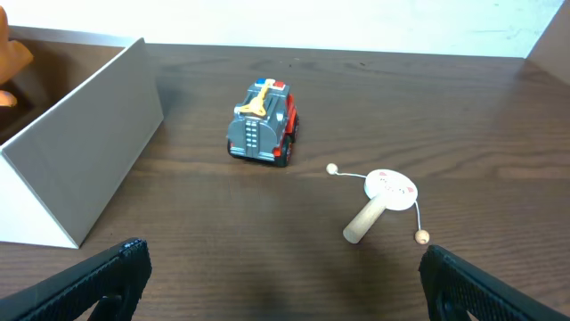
From where this photo was taken, how far away is the yellow toy seen at (16, 57)? (Unit: cm) Answer in a sentence.
Along the camera's viewing axis, the yellow toy seen at (16, 57) is 26.8 centimetres out.
left/right + up/down from the gripper axis to the yellow toy seen at (16, 57)
(Unit: cm) Answer in a sentence.
The in-plane displacement between the gripper axis and the yellow toy seen at (16, 57) amounts to 25.0 centimetres to the left and 4.6 centimetres up.
In the approach direction, what's the distance between the fingertips and the round pig-face paddle? (Unit: cm) Answer in a sentence.
The fingertips would draw even with the round pig-face paddle after a forward move of 16.4 centimetres.
Q: lateral offset of the round pig-face paddle from the end effector's fingertips. (Unit: cm) Answer in a sentence.
The lateral move that lines the hand up with the round pig-face paddle is 10.1 centimetres to the right.
